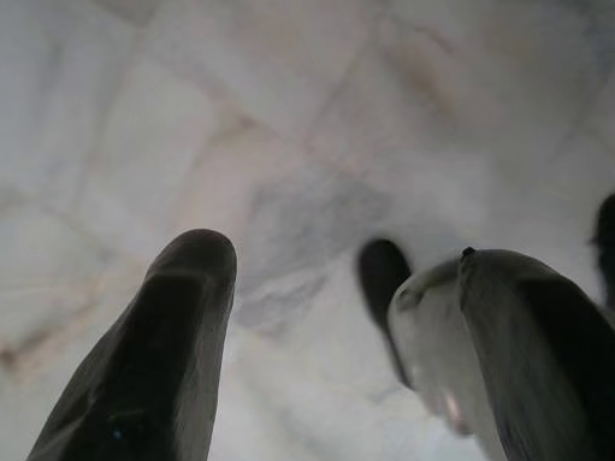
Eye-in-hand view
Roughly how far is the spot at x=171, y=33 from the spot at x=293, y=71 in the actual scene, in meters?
0.180

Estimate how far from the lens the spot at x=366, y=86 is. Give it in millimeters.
633

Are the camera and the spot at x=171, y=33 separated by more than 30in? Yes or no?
No.

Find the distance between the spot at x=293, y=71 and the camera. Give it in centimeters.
64.1

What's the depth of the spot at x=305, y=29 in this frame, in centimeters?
63.7

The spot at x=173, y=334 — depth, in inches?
2.6

